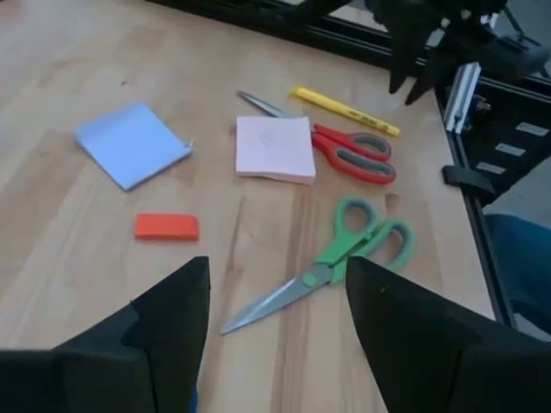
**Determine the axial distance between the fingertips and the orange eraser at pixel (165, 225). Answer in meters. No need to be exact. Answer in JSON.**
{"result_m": 0.18}

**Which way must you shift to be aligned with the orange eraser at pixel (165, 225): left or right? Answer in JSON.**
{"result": "left"}

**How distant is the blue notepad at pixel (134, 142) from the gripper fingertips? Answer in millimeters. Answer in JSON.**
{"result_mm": 271}

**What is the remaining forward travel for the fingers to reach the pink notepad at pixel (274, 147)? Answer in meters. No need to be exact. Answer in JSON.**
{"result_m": 0.27}

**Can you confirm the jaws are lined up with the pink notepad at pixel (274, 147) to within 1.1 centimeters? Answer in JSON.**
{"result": false}

